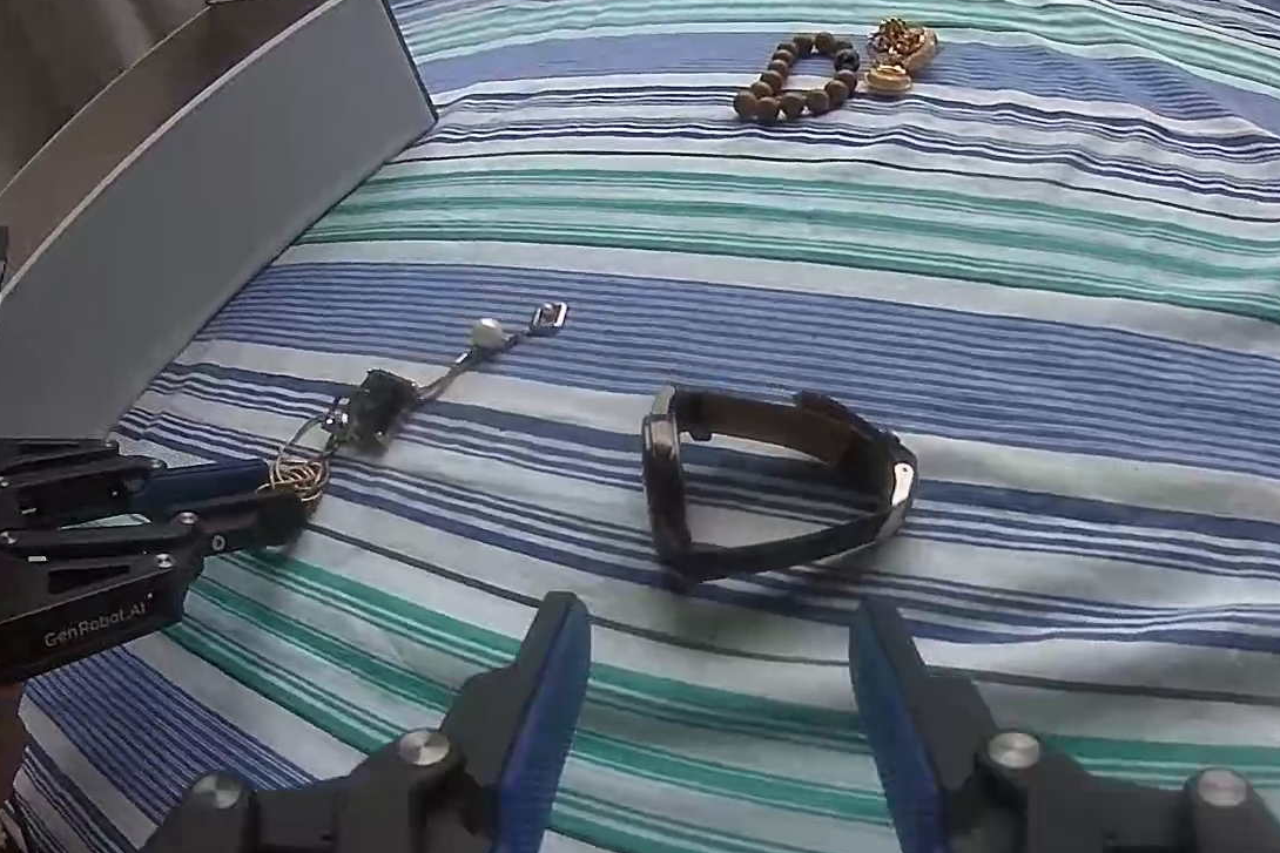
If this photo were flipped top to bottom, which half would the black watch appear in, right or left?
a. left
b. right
b. right

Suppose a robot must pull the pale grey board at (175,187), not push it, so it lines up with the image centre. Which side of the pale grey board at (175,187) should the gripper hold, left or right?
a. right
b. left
a. right

